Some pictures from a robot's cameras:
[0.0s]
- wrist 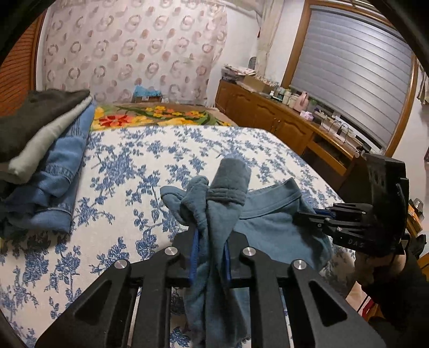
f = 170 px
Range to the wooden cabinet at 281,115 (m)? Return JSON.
{"result_m": 1.40}
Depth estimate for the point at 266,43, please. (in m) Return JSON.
{"result_m": 1.53}
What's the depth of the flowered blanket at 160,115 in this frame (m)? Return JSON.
{"result_m": 1.11}
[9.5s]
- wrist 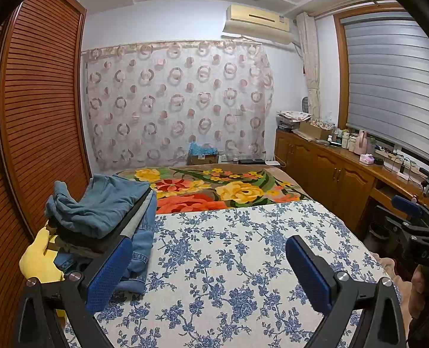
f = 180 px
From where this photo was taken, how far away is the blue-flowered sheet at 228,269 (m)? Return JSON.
{"result_m": 0.32}
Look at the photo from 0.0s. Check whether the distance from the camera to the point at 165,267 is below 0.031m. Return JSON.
{"result": false}
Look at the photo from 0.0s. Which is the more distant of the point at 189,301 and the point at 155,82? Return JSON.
{"result": "point at 155,82"}
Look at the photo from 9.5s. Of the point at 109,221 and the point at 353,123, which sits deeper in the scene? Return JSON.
{"result": "point at 353,123"}
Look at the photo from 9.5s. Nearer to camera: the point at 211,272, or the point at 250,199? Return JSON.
{"result": "point at 211,272"}
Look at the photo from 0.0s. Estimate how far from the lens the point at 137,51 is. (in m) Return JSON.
{"result_m": 1.31}
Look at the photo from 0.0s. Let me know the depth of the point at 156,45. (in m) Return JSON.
{"result_m": 1.36}
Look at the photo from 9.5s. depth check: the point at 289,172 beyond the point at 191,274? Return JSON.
{"result": true}
